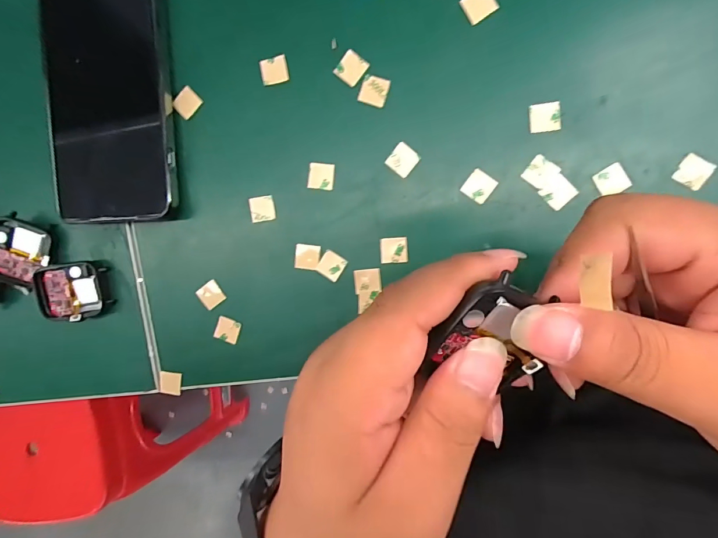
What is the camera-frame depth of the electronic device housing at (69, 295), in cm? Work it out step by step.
Opposite edges: (34, 291), (110, 291)
Physical span across the view ≈ 5.1 cm
Apparent span = 110 − 34 = 76 px
Focal length ≈ 380 px
Depth = focal length × physical span / apparent span = 380 × 5.1 / 76 = 25.5 cm
